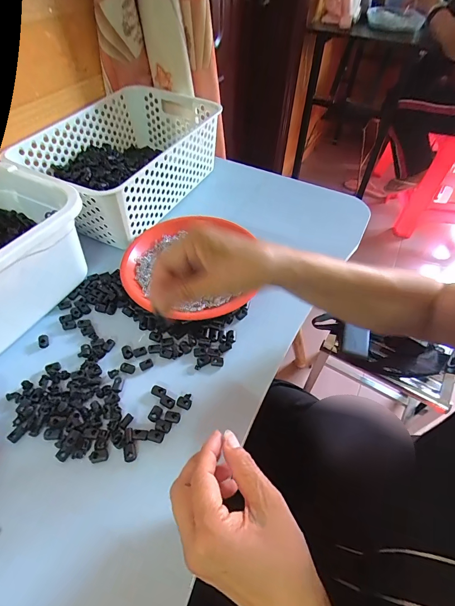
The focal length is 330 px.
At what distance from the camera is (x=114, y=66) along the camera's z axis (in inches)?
21.44

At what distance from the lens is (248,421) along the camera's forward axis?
35.0cm

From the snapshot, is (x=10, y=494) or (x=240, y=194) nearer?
(x=10, y=494)

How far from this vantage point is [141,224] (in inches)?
19.30

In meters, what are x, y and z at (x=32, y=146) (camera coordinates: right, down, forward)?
(-0.290, -0.233, 0.483)

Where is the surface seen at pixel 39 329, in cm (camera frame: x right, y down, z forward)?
(-22.9, 3.3, 39.9)

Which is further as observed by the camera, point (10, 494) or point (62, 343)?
point (62, 343)

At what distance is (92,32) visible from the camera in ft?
1.633

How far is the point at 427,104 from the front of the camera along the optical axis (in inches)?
44.58

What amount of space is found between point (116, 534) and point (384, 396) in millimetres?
906

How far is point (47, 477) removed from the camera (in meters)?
0.300

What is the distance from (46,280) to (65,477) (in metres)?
0.217

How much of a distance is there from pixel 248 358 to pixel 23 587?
0.273m

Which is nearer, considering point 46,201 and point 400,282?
point 400,282

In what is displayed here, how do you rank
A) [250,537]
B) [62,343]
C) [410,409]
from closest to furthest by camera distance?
[250,537] → [62,343] → [410,409]

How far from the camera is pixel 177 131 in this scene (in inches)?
24.37

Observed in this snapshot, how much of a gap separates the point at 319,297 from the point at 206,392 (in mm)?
161

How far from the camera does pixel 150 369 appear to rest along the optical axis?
1.227 ft

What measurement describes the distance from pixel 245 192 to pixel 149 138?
220 millimetres

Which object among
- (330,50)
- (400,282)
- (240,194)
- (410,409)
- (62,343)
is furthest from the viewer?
(330,50)

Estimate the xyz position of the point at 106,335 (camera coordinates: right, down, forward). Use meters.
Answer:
(-0.149, 0.040, 0.401)

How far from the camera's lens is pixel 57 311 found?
1.380 ft

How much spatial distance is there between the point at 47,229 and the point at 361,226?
20.87 inches
